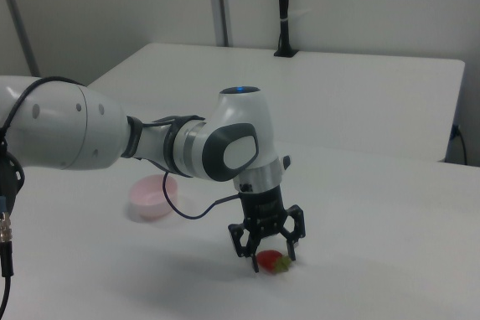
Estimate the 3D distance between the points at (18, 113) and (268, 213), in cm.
48.0
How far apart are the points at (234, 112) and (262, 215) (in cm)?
20.2
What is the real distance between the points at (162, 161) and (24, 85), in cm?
31.4
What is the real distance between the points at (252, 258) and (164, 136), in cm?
29.4
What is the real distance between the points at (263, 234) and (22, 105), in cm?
52.1
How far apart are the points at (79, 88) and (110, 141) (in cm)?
7.6
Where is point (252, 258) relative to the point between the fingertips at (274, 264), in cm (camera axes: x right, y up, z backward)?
-4.4, 1.6, 2.3
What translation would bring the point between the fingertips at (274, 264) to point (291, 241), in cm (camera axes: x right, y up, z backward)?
3.0, 4.7, 2.2
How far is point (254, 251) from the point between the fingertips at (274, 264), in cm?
6.1
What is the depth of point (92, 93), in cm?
63.2
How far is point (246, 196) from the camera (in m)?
0.89
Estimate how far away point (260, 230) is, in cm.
92.2
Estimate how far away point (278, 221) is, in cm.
93.4
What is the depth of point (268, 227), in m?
0.93
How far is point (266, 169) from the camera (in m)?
0.86
